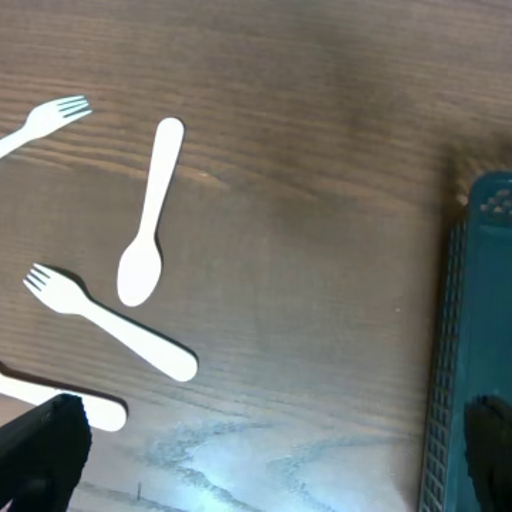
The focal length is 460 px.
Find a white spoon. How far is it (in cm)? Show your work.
Pixel: (141, 260)
Opposite edges: (133, 307), (167, 118)
Size in the image = sqrt((167 - 133)^2 + (307 - 118)^2) = 192 px
Actual size: about 16.3 cm
Distance from the camera = focal length * actual size / size in the image = 460 * 16.3 / 192 = 39.1 cm
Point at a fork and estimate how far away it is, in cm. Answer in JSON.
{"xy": [61, 111], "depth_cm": 39.7}
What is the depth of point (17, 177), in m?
0.39
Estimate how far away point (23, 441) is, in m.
0.08
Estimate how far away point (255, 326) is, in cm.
37.2
